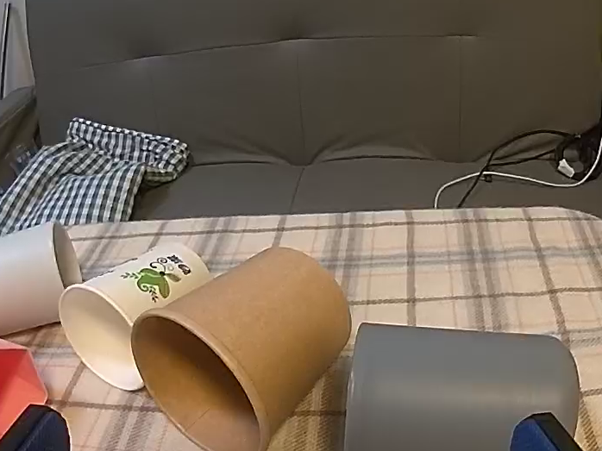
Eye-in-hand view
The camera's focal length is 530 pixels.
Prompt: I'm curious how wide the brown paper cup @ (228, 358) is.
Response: Roughly 75 mm

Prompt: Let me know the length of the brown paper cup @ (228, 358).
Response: Roughly 116 mm

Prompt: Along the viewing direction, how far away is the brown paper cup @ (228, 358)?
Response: Roughly 217 mm

